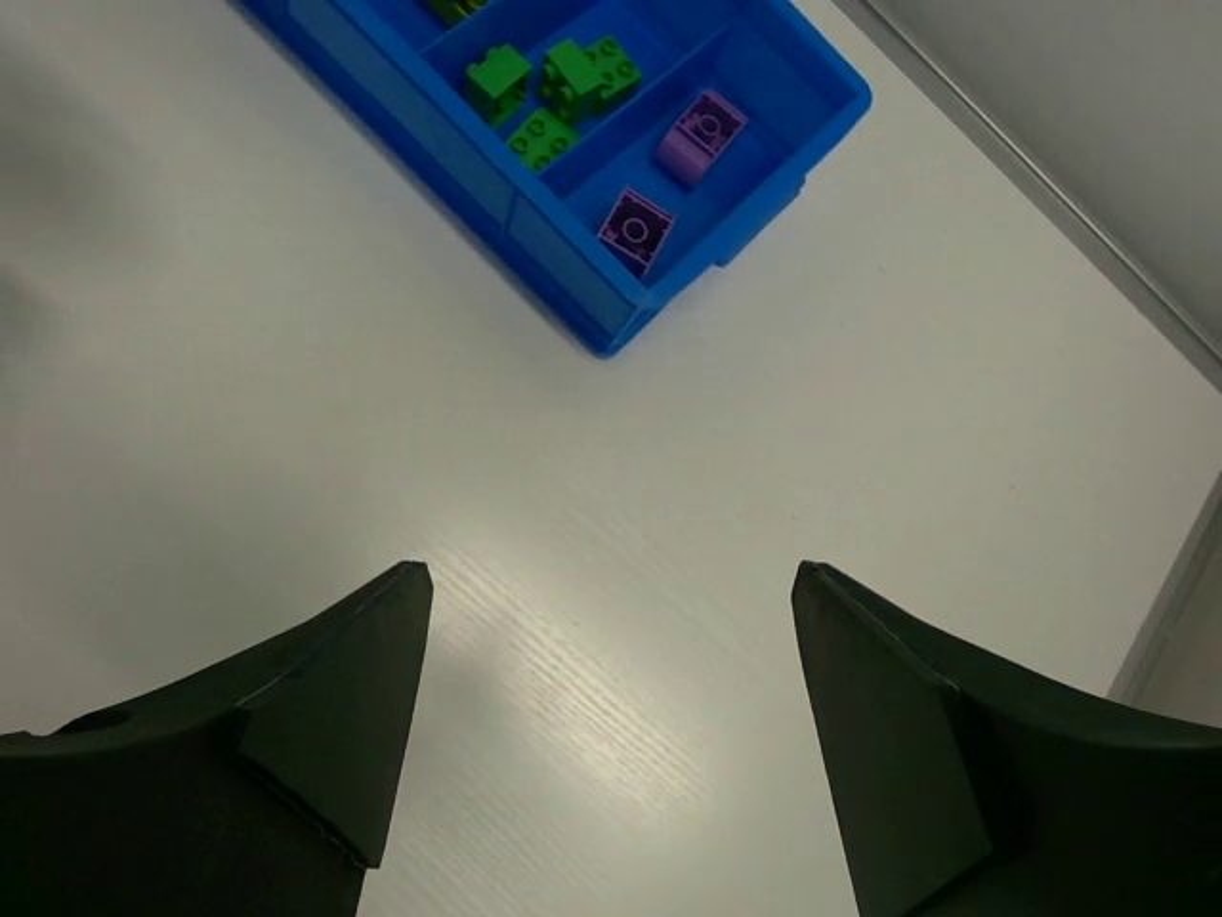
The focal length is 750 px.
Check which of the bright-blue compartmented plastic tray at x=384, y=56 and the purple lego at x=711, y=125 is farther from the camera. the purple lego
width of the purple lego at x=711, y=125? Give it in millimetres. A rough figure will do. ~32 mm
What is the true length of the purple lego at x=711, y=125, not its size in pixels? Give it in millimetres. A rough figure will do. ~57 mm
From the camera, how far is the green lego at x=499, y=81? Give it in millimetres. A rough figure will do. ~401 mm
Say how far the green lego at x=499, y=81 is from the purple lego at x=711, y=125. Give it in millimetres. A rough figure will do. ~128 mm
